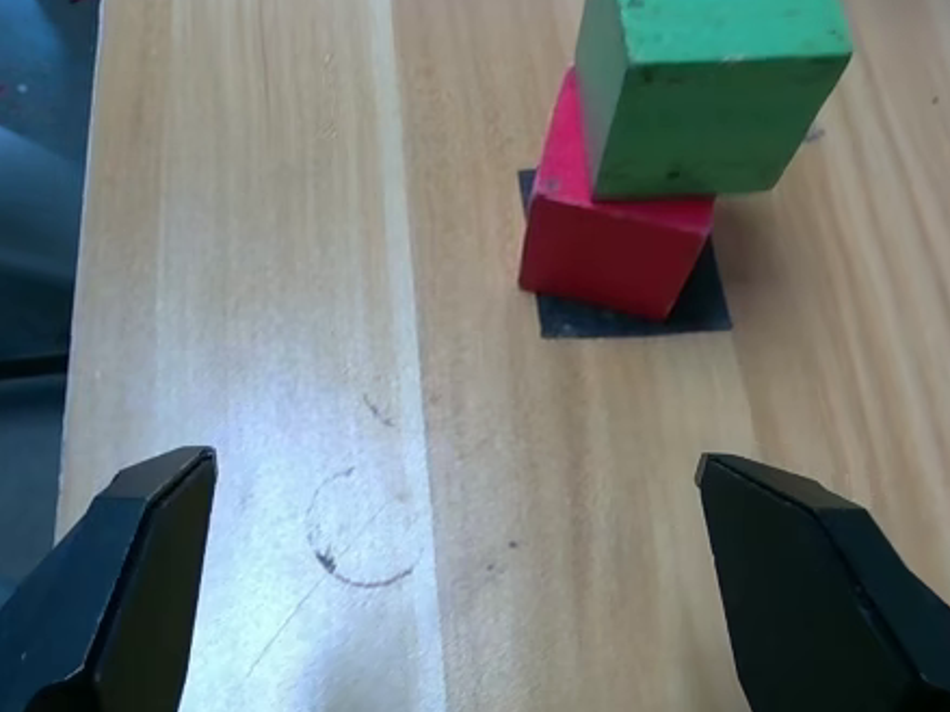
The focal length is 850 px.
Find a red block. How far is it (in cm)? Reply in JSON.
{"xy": [622, 256], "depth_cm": 20.6}
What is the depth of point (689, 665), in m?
0.190
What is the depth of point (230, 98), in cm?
25.9
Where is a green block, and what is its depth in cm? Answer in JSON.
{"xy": [713, 44], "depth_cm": 16.0}
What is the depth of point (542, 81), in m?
0.256
